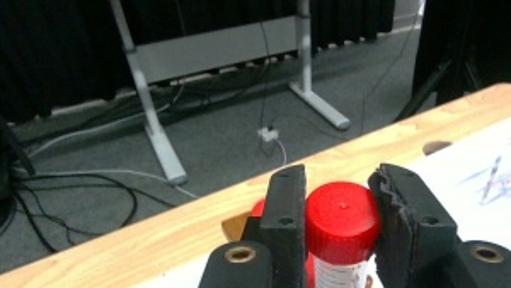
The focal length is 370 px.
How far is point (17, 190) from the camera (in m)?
1.37
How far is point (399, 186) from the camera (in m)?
0.09
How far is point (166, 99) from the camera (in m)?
1.84
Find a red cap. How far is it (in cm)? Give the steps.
Pixel: (343, 215)
Edge pixels: (342, 183), (342, 263)
Size in the image = 263 − 183 = 80 px
Actual size ≈ 1.9 cm
Depth = focal length × actual size ÷ size in the image = 370 × 1.9 ÷ 80 = 8.8 cm
